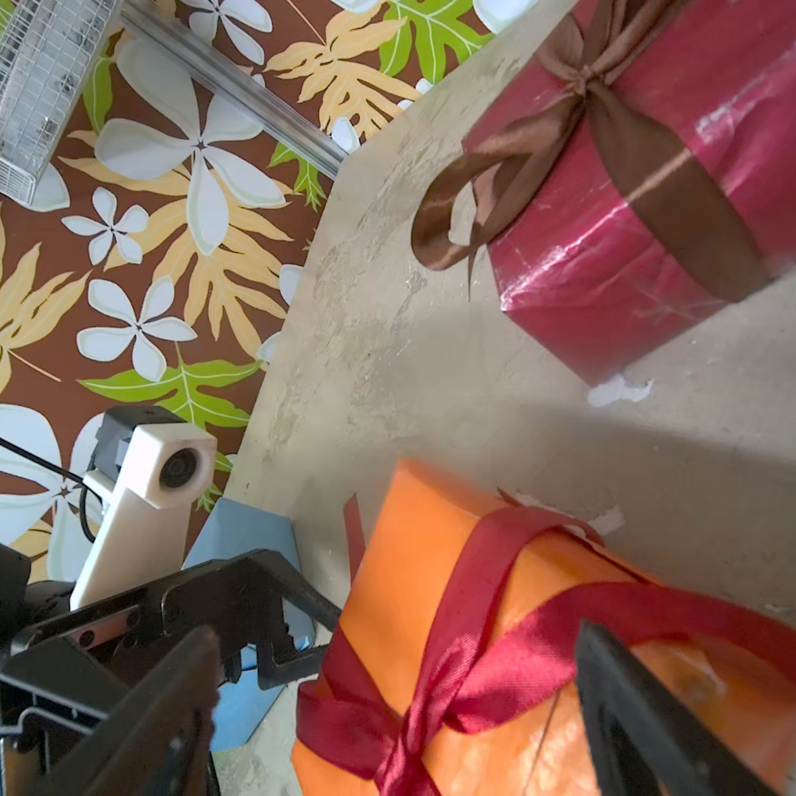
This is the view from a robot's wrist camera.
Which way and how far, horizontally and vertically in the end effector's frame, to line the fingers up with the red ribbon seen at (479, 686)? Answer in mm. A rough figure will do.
Right 23 millimeters, down 36 millimeters.
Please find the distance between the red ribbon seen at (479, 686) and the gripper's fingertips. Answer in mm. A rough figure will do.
About 45 millimeters.
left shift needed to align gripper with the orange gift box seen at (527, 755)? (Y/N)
N.
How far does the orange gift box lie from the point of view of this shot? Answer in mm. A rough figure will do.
About 113 millimeters.
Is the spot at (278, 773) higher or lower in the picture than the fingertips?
Lower.
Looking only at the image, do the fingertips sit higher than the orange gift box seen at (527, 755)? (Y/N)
Y.
